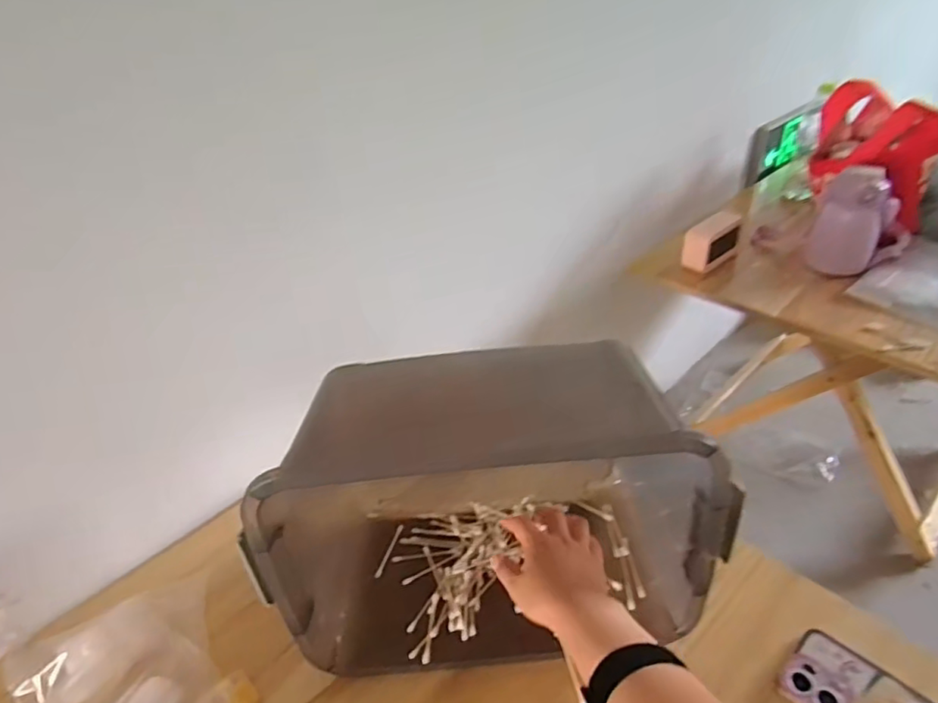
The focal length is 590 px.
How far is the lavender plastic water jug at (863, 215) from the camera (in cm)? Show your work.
Edge pixels: (856, 166), (856, 276)
Real size ≈ 19.9 cm
Size in the image = 276 − 166 = 110 px
Depth = focal length × real size ÷ size in the image = 590 × 19.9 ÷ 110 = 106.7 cm
